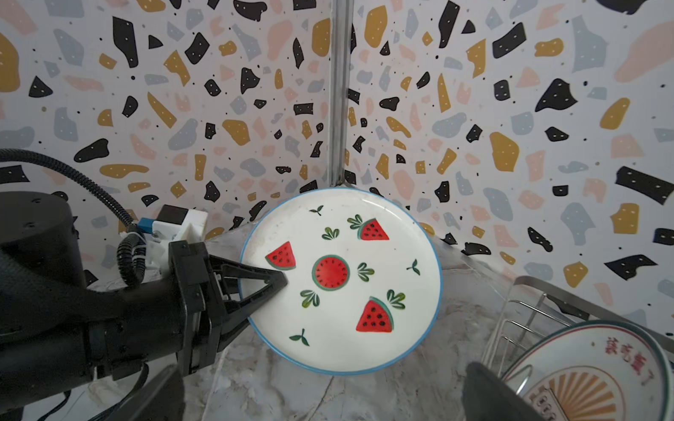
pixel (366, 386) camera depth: 34 centimetres.
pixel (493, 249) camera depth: 53 centimetres.
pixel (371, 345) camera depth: 25 centimetres.
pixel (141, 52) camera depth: 42 centimetres.
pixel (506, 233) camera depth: 50 centimetres.
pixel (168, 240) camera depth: 27 centimetres.
